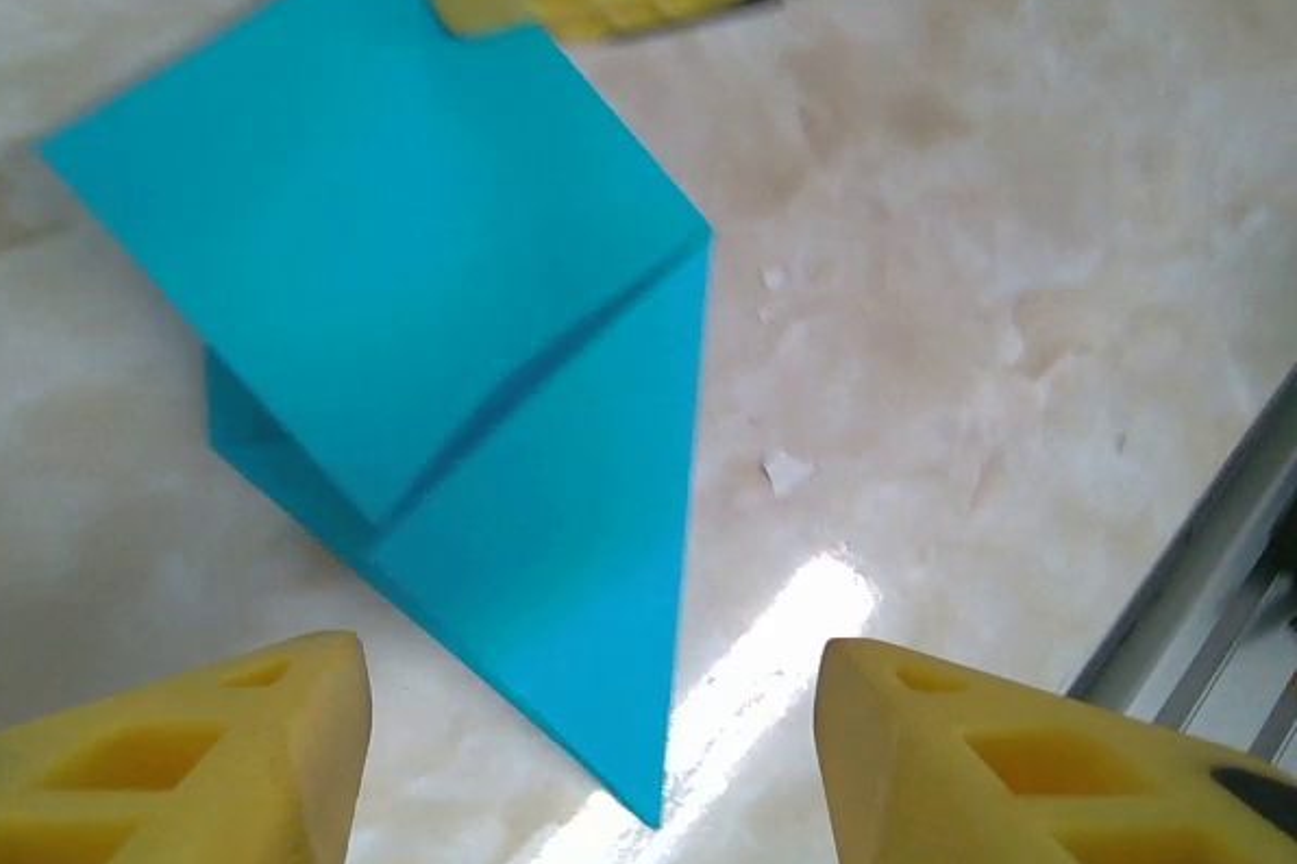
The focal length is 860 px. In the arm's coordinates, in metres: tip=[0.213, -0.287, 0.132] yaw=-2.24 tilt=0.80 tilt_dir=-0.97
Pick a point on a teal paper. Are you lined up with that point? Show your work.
Teal paper: pixel (434, 266)
Spot straight below the gripper: (469, 655)
Error right in the image ~ -0.014 m
Error up in the image ~ 0.076 m
Image right, in the arm's axes = (cos(yaw), sin(yaw)) = (cos(-2.24), sin(-2.24)) = (-0.620, -0.784)
Image up, in the arm's axes = (-sin(yaw), cos(yaw)) = (0.784, -0.620)
Move = error right * image right + error up * image up = -0.014 * (-0.620, -0.784) + 0.076 * (0.784, -0.620) = (0.068, -0.036) m
Target = tip + move = (0.213, -0.287) + (0.068, -0.036) = (0.281, -0.323) m
Distance to move = sqrt(0.068**2 + (-0.036)**2) = 0.077 m
Lined up (within 0.02 m)? 0.077 >= 0.02, so no
